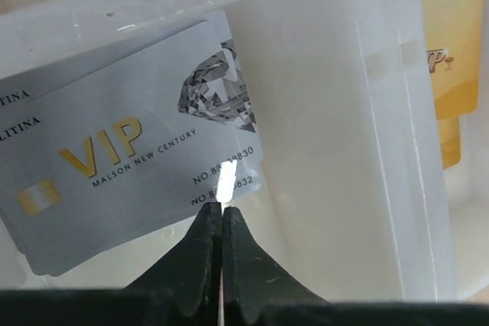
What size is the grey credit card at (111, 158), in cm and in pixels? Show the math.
Real size ≈ 8.9 cm
Edge pixels: (1, 209), (247, 97)
Size in the image = √((247 − 1)² + (209 − 97)²) = 270 px
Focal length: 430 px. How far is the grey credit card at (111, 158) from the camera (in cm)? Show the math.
Distance from the camera = focal length × real size ÷ size in the image = 430 × 8.9 ÷ 270 = 14.2 cm
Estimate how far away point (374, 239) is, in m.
0.13
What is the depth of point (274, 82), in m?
0.14
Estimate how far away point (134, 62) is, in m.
0.14
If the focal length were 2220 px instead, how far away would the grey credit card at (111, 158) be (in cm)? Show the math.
Distance from the camera = focal length × real size ÷ size in the image = 2220 × 8.9 ÷ 270 = 73.2 cm
